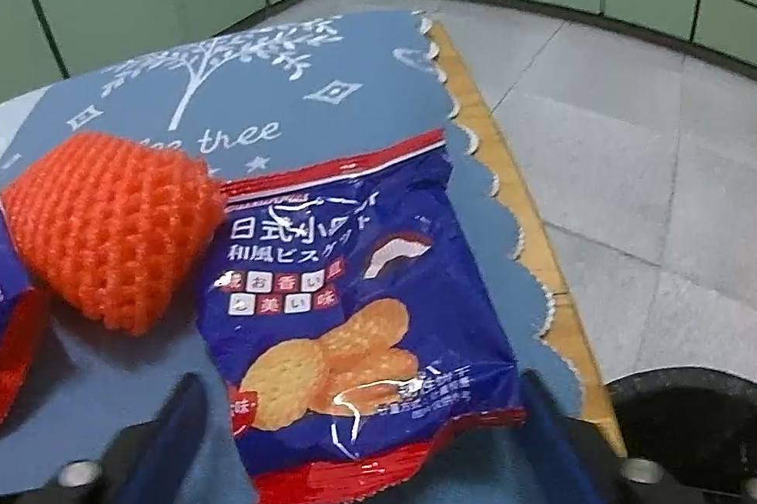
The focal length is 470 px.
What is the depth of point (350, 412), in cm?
11.0
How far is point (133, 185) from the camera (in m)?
0.15
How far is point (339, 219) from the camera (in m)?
0.16
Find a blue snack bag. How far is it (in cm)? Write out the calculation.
Location: (348, 325)
Edges: (217, 365), (482, 281)
Span in pixels = sqrt((482 - 217)**2 + (365 - 281)**2) = 278 px
Actual span ~ 7.9 cm
Distance from the camera = focal length * actual span / span in pixels = 470 * 7.9 / 278 = 13.4 cm
